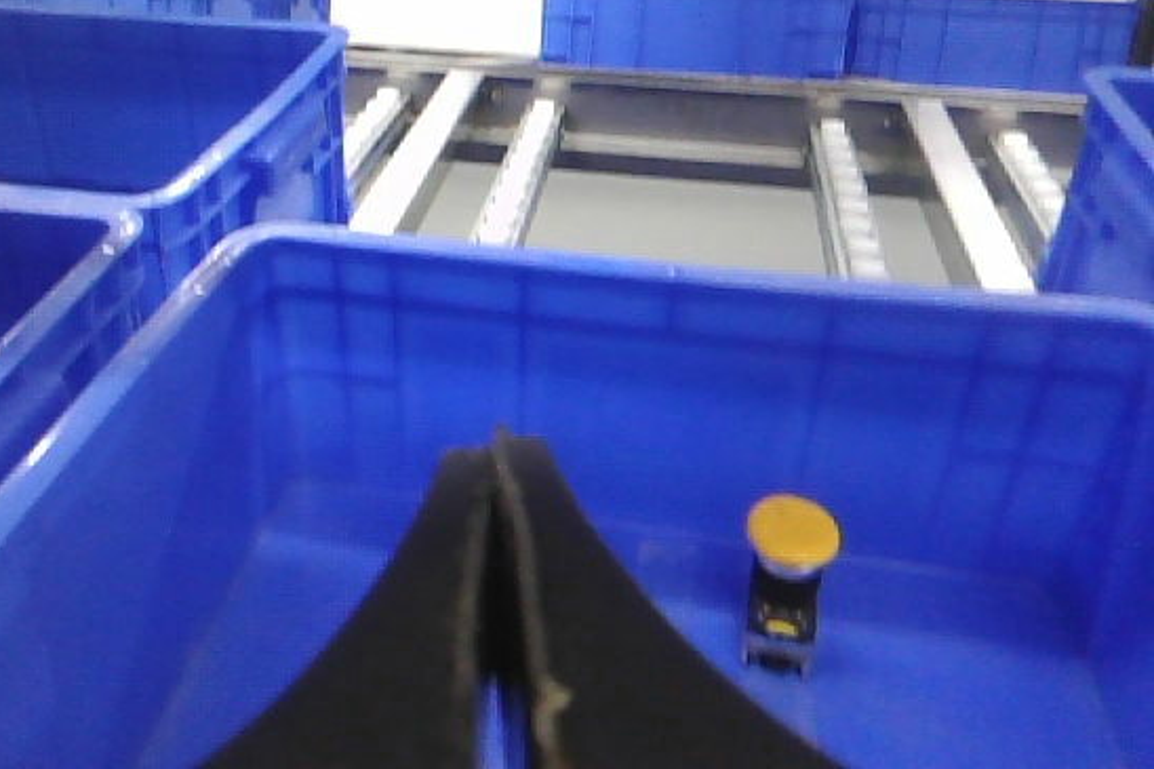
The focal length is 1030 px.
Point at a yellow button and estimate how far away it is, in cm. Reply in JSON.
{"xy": [790, 531], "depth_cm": 44.4}
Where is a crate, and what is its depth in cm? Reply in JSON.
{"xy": [706, 20], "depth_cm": 144.3}
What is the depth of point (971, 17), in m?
1.673
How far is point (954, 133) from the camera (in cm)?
101.6
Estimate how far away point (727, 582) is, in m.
0.517
